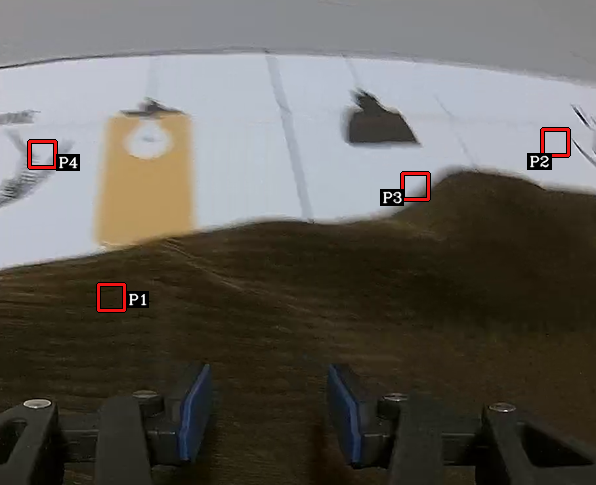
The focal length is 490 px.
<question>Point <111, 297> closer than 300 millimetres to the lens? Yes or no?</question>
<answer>Yes</answer>
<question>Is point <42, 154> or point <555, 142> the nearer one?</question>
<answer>Point <42, 154>, by the look of it.</answer>
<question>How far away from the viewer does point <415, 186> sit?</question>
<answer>310 millimetres, roughly.</answer>
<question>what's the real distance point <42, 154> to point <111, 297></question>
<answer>Roughly 156 millimetres.</answer>
